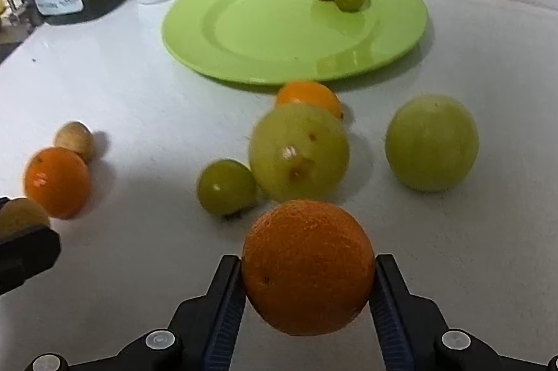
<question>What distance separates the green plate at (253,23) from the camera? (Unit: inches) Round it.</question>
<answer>I'd estimate 13 in.</answer>
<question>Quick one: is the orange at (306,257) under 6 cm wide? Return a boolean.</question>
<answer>True</answer>
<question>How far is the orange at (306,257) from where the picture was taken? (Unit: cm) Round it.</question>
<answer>10 cm, roughly.</answer>
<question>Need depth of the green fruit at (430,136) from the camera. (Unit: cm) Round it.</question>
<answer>I'd estimate 18 cm.</answer>
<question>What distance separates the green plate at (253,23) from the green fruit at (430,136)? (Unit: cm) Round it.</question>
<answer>It's about 20 cm.</answer>
